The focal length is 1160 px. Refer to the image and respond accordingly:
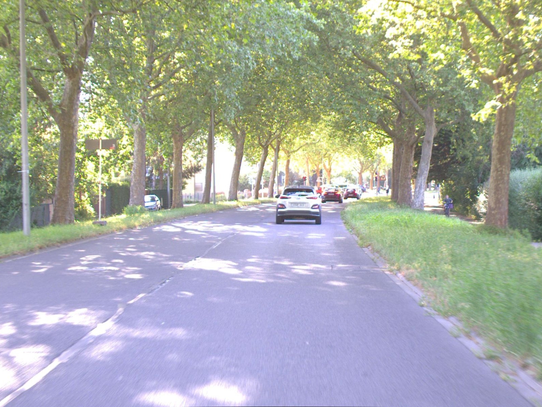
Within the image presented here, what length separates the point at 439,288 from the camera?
16083 millimetres

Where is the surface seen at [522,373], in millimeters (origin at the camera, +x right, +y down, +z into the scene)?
(2029, 1365, 9372)

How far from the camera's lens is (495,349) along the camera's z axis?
10.3 m

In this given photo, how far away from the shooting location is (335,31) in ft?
198

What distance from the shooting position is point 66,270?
65.5 feet

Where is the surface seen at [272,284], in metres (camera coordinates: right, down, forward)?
(0.02, 1.21, 17.43)

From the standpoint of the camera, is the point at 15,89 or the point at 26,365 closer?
the point at 26,365

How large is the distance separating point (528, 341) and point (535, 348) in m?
0.08

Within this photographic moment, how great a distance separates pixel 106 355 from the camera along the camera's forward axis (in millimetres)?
10178

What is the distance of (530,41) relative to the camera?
108ft

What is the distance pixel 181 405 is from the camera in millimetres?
8044

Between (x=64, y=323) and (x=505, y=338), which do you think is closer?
(x=505, y=338)

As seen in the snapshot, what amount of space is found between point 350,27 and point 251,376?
4868 centimetres

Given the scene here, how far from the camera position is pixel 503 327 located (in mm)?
10355

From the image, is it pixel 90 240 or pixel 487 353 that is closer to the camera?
pixel 487 353

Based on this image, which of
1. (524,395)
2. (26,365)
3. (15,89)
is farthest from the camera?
(15,89)

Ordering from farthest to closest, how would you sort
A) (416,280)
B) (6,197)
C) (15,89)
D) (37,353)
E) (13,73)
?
(6,197)
(15,89)
(13,73)
(416,280)
(37,353)

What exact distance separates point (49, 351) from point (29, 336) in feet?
3.58

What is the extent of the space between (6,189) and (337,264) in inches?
1408

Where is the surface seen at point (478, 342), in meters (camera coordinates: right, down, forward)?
(2.03, 1.35, 11.36)

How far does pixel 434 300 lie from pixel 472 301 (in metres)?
2.02

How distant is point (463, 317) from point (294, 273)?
697cm

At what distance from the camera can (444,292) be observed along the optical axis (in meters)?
15.3
